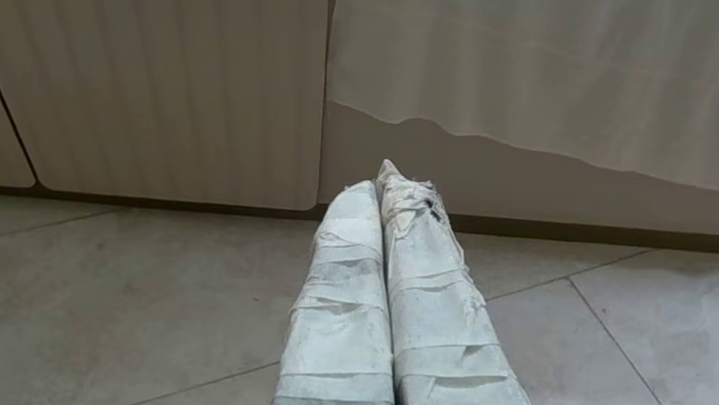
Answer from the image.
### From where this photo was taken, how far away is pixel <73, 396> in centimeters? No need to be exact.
Roughly 74 cm

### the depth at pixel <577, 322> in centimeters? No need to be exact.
Roughly 88 cm

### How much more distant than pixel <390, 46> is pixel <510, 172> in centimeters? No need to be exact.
Roughly 15 cm

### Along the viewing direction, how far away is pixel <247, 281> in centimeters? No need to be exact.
Roughly 88 cm

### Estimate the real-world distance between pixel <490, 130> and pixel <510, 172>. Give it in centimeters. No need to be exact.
Roughly 10 cm

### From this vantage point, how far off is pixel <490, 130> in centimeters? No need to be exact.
Roughly 80 cm

